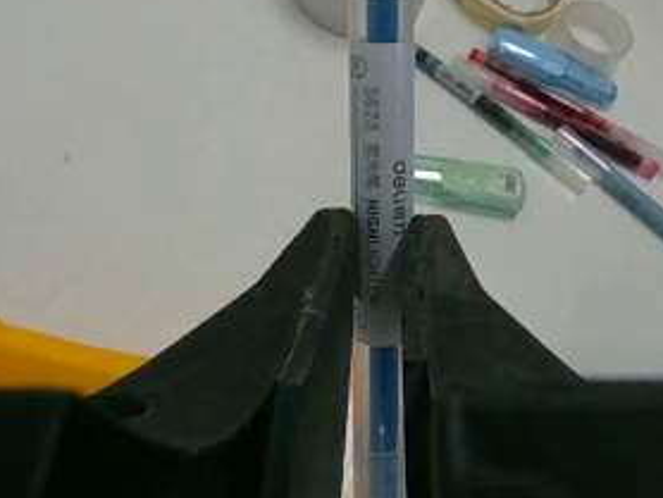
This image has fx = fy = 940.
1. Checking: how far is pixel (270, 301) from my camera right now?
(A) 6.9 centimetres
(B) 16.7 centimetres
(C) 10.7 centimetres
(C) 10.7 centimetres
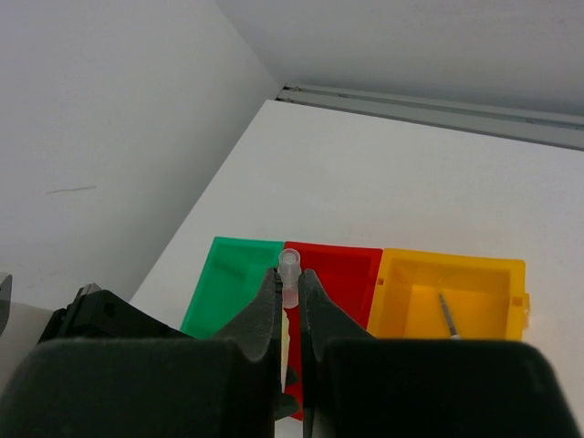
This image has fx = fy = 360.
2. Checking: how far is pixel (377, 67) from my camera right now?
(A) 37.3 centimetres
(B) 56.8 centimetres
(B) 56.8 centimetres
